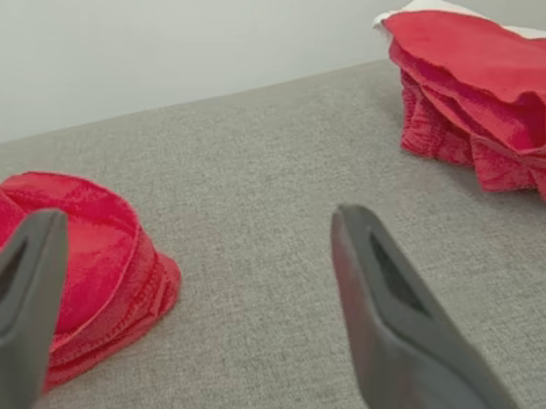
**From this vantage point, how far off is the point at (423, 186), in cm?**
32.1

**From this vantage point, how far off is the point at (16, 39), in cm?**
58.6

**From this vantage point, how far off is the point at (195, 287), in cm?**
27.3

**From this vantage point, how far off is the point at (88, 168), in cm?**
37.9

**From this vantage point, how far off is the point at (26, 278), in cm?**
9.1

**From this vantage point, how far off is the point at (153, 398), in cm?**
22.8

